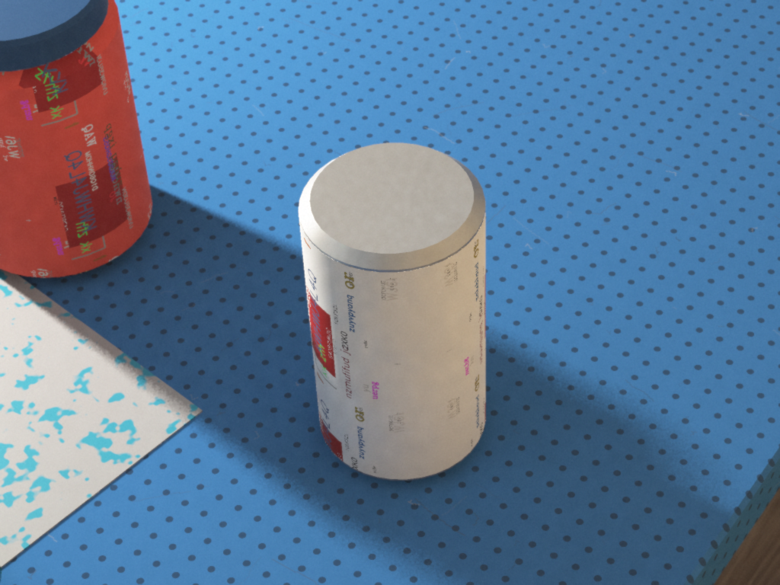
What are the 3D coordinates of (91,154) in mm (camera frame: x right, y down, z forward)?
(-123, -57, 744)

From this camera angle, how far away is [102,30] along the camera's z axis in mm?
726

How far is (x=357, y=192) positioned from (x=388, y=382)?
0.233 ft

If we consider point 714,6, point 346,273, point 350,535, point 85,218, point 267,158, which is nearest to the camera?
point 346,273

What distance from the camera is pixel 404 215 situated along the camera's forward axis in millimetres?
630

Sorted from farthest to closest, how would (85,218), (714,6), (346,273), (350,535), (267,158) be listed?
(714,6) > (267,158) > (85,218) > (350,535) > (346,273)

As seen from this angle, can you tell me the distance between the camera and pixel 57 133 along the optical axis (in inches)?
28.63

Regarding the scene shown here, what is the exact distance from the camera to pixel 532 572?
0.67m

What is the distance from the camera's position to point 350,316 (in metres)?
0.64

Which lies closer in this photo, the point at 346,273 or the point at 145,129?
the point at 346,273

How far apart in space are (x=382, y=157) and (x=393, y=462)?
120 millimetres

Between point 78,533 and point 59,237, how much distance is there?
0.454 feet

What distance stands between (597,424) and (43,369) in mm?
229

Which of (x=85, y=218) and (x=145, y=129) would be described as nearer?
(x=85, y=218)

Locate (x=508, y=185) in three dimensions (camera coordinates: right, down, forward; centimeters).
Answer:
(5.4, -4.9, 82.0)

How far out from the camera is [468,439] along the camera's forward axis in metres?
0.70

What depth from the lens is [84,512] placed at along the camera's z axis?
69.8cm

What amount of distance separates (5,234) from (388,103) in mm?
200

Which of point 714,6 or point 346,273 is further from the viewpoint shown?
point 714,6

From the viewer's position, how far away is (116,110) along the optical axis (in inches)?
29.35

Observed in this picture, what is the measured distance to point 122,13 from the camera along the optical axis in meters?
0.92

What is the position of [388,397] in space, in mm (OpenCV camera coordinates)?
(-1, 39, 663)

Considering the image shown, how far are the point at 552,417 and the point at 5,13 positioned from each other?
26.8cm
